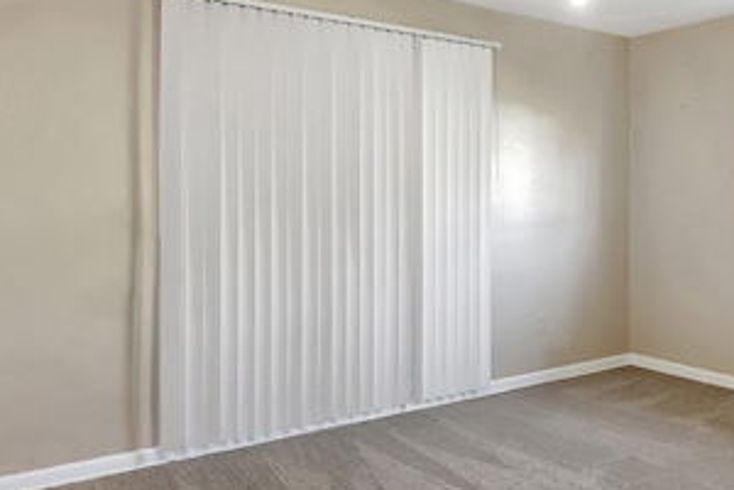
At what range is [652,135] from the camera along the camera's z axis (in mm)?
4899

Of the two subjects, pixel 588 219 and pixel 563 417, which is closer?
pixel 563 417

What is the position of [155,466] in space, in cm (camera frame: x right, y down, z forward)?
(-93, 100, 355)

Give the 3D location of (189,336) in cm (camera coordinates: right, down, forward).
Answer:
(-79, 42, 360)

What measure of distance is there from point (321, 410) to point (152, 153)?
1.55m

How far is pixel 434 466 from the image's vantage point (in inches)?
133

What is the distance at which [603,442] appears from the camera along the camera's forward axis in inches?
140

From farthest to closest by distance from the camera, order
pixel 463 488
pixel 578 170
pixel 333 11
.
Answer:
pixel 578 170 > pixel 333 11 > pixel 463 488

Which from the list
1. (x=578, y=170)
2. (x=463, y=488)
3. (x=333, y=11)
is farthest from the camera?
(x=578, y=170)

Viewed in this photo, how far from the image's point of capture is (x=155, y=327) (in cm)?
356

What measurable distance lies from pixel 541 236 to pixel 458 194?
776mm

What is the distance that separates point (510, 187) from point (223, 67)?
6.32ft

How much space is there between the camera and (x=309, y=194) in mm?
3849

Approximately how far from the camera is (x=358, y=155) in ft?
13.1

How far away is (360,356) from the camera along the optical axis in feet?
13.3

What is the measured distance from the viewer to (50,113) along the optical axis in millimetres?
3342

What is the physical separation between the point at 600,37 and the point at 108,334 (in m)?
3.61

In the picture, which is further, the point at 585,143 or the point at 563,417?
the point at 585,143

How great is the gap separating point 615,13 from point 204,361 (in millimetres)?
3154

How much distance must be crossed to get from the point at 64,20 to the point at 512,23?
2.54 meters

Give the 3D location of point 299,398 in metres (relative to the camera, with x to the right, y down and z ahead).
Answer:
(-0.32, 0.78, 3.88)

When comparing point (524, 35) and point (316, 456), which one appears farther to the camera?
point (524, 35)

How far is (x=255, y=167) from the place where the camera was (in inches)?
146
